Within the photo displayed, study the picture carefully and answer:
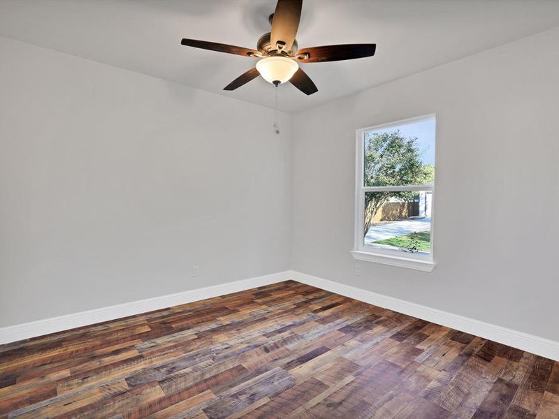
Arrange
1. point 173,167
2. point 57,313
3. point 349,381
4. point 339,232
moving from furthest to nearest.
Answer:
1. point 339,232
2. point 173,167
3. point 57,313
4. point 349,381

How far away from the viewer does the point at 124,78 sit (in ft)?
9.54

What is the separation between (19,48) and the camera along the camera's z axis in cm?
237

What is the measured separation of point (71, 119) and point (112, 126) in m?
0.34

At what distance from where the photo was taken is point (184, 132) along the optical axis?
3.36 meters

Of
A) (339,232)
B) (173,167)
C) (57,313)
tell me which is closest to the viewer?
(57,313)

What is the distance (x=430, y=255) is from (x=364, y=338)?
3.65 feet

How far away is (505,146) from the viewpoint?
8.43 ft

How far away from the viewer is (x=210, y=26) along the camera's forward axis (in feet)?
7.19

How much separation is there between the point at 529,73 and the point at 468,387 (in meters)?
2.42

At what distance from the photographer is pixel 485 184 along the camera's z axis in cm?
268

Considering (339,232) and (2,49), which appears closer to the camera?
(2,49)

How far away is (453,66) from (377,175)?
1273 millimetres

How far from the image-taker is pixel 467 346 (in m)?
2.54

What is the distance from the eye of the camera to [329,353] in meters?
2.37

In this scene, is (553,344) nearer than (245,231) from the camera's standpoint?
Yes

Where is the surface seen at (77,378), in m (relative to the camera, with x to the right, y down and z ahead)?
(-1.37, 1.15, 1.95)

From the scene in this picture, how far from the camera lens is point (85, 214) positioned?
2719 mm

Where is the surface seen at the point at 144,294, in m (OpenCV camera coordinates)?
(-1.45, 0.91, 3.11)

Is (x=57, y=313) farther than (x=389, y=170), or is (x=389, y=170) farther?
(x=389, y=170)

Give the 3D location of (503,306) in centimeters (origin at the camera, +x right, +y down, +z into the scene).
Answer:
(190, 82, 259)

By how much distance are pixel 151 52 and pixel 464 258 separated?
3401 mm

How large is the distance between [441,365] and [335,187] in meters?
2.26
